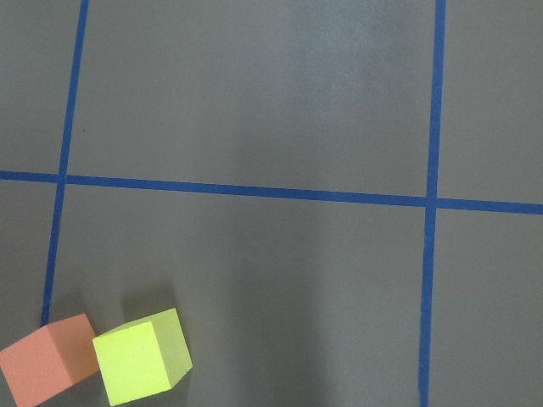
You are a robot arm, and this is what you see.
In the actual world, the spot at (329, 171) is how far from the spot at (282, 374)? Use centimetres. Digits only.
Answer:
21.2
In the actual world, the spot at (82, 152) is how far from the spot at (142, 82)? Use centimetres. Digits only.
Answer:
10.3
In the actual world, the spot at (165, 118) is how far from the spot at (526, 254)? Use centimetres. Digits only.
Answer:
39.3
